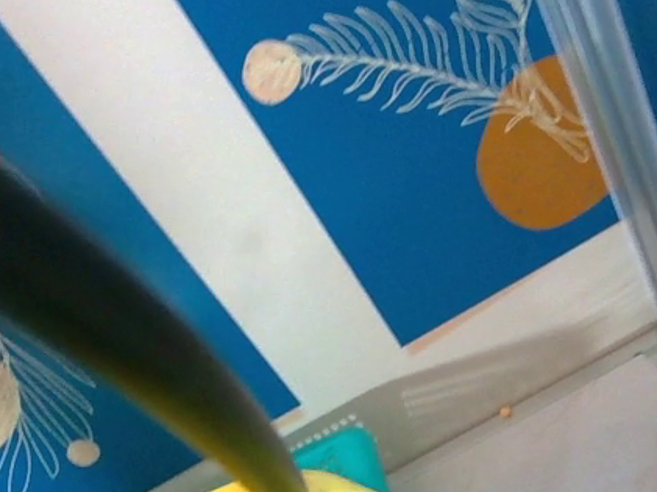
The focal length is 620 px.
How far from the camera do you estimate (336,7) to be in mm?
509

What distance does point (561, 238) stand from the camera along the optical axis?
0.628 m

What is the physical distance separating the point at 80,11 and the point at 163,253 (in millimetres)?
213

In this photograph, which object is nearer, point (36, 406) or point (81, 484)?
point (36, 406)

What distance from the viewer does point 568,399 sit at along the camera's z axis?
25.55 inches

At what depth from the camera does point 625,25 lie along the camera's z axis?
1.682 feet

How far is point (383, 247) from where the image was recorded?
59.9 cm

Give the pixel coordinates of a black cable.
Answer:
(25, 256)

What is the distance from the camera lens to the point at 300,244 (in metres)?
0.584

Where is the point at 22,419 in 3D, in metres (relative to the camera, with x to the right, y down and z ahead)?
(-0.319, 0.180, 0.606)

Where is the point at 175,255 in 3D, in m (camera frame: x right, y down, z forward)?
(-0.143, 0.009, 0.566)

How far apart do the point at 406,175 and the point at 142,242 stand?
25.0 cm

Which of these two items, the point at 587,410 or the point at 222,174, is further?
the point at 587,410

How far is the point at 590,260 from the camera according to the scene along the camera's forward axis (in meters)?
0.644

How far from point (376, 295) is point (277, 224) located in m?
0.128

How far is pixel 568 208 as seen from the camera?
0.617 meters

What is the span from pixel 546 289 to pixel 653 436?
168 millimetres

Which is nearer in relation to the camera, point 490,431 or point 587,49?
point 587,49
